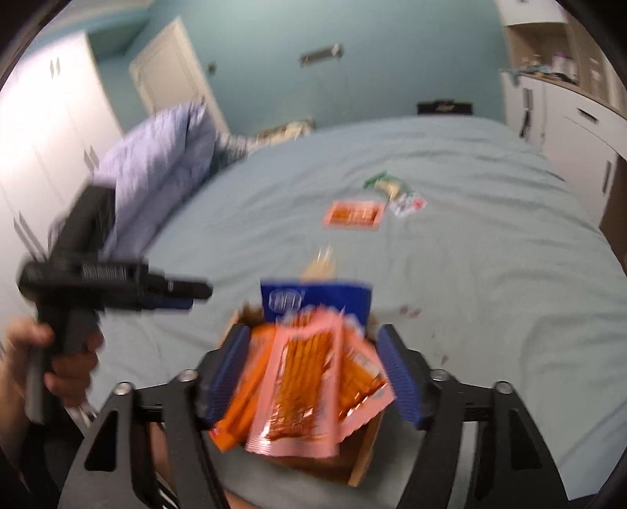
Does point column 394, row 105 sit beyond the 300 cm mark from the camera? no
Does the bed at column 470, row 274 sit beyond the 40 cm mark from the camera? no
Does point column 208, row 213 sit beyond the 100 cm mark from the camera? no
